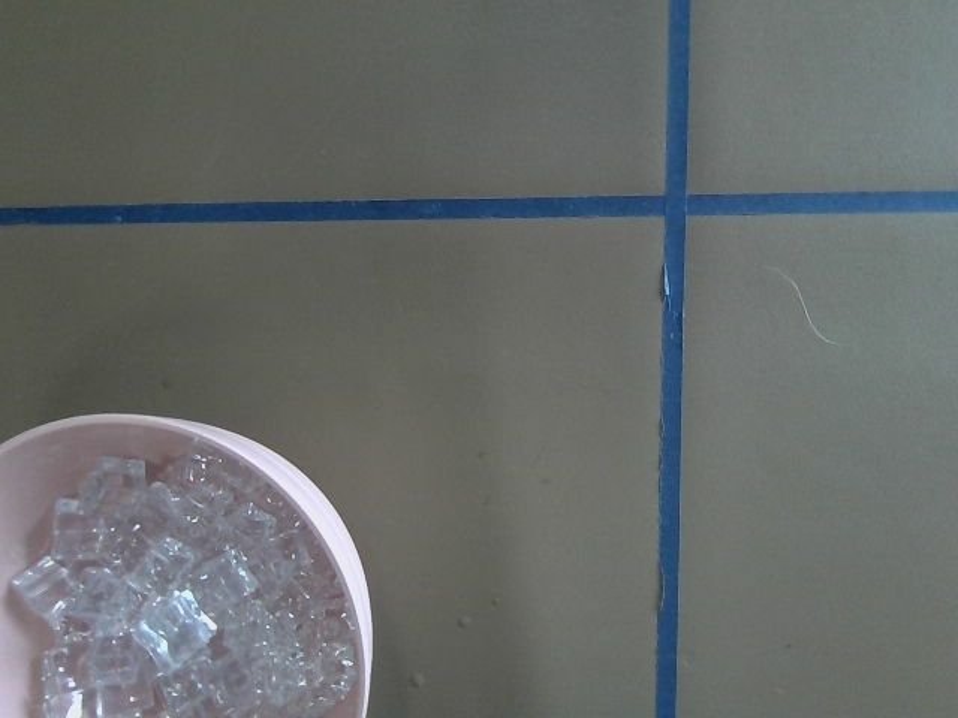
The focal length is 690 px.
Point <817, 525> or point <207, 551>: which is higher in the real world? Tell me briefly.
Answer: It's point <207, 551>.
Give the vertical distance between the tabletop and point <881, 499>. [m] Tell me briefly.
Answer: Its height is 0.000 meters.
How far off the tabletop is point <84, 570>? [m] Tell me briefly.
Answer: It's 0.046 meters up.
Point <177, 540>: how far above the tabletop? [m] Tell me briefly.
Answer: Its height is 0.047 meters.
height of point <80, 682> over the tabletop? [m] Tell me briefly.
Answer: Its height is 0.049 meters.
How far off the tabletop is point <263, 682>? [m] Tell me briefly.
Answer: It's 0.048 meters up.
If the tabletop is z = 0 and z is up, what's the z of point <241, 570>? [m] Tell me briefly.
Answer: It's 0.048 meters up.
